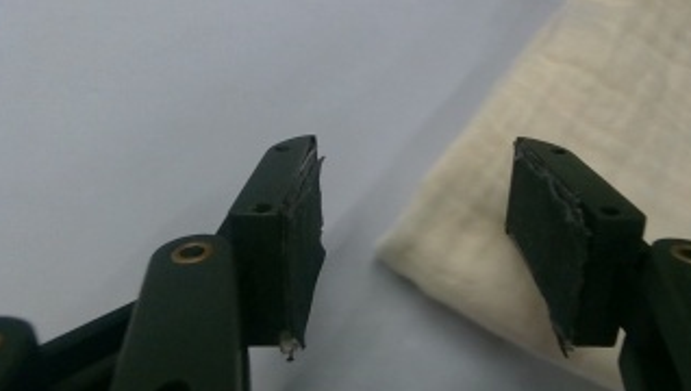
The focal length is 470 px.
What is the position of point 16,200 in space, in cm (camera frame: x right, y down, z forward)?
(-8.9, 0.1, 13.5)

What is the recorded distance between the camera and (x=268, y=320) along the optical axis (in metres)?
0.082

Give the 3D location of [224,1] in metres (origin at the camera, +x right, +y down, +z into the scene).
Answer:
(-0.044, -0.071, 0.174)

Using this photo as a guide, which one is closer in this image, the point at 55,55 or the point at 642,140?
the point at 642,140

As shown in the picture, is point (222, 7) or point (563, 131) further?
point (222, 7)

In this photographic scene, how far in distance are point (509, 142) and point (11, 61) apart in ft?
0.522

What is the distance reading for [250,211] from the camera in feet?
0.260

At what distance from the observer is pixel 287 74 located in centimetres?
15.7

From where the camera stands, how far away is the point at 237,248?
80 millimetres

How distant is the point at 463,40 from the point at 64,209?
5.35 inches

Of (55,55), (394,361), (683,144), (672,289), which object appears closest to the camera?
(672,289)

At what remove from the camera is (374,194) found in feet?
0.443

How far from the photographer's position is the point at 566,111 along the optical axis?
137mm

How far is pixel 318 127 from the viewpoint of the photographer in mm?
147

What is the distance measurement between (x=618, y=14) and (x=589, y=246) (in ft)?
0.434

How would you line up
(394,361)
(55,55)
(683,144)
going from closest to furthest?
(394,361), (683,144), (55,55)

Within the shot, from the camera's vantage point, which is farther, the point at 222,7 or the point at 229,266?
the point at 222,7

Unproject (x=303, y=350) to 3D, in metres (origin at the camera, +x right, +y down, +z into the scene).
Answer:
(-0.010, 0.037, 0.114)

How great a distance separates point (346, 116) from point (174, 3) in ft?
0.263

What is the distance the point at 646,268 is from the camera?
0.221 ft

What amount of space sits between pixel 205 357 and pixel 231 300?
0.010 m

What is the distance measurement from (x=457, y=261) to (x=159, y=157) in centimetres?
9.1

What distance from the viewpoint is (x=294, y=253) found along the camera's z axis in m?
0.083
